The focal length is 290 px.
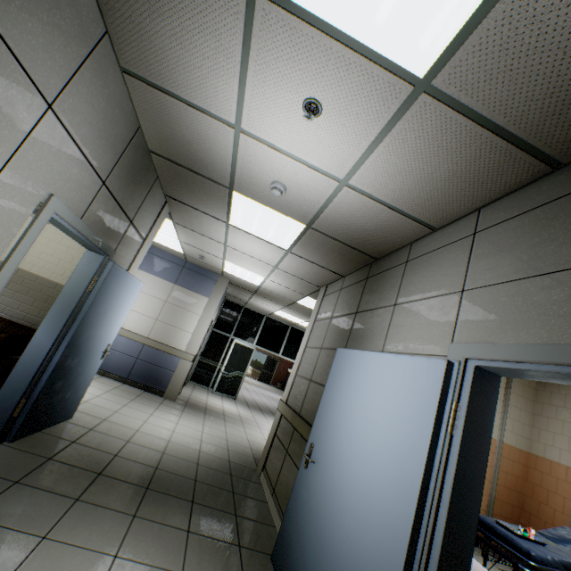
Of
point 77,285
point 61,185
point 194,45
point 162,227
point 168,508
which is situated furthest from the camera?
point 162,227

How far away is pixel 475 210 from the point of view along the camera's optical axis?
227cm

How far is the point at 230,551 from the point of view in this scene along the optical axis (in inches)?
100

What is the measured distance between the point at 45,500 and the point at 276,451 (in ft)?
9.03

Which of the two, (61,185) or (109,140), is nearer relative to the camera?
(61,185)

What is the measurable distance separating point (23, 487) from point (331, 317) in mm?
3714

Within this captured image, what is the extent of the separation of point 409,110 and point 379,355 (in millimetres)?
1794

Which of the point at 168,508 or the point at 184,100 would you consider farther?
the point at 168,508

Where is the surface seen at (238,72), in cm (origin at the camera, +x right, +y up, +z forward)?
(-31, 141, 189)

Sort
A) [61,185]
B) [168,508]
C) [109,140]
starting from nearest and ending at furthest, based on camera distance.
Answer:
1. [61,185]
2. [109,140]
3. [168,508]

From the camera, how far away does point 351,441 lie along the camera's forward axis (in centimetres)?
229

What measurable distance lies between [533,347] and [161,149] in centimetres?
352

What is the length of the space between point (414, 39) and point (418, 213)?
1.39 m

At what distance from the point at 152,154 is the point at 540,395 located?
8135 mm

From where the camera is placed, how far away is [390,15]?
133cm

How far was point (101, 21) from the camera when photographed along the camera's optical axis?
1.90 metres

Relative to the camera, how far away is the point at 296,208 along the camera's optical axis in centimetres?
318

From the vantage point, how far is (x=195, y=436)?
5.06 metres

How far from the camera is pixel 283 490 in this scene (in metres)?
3.48

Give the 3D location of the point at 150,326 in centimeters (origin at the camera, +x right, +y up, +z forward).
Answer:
(-334, -100, 706)

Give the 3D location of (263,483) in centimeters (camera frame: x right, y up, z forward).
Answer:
(-32, -287, 414)

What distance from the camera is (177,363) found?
7051 mm

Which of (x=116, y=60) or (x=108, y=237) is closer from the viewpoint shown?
(x=116, y=60)
